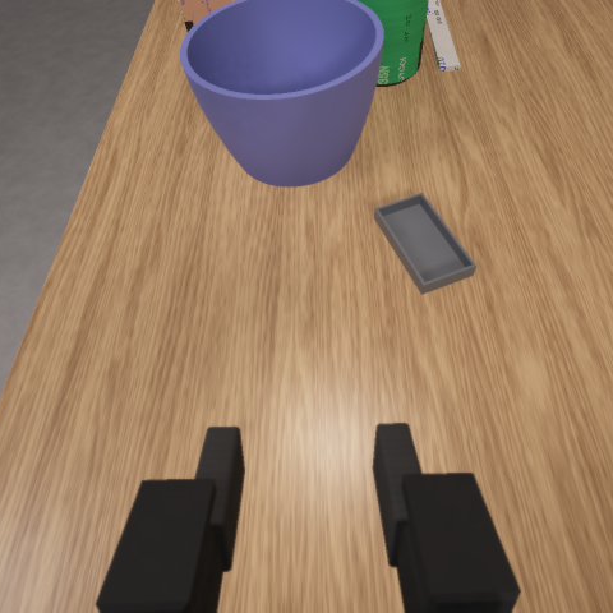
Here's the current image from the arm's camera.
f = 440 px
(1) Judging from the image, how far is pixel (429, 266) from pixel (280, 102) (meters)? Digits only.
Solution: 0.128
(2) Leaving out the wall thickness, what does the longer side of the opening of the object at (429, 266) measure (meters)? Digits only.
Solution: 0.063
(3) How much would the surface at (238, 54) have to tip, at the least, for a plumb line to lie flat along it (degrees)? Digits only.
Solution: 10
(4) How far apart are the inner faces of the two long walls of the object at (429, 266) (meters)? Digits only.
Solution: 0.031
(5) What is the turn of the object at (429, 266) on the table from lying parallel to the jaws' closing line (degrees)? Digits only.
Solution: 70
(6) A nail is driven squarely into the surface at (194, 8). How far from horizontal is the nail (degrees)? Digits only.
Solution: 0
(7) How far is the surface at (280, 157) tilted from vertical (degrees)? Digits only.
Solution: 14
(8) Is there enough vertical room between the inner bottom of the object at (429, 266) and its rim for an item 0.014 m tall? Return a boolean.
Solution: False
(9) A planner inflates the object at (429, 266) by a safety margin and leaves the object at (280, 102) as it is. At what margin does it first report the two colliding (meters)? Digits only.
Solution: 0.046
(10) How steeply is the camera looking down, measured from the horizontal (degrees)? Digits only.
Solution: 58
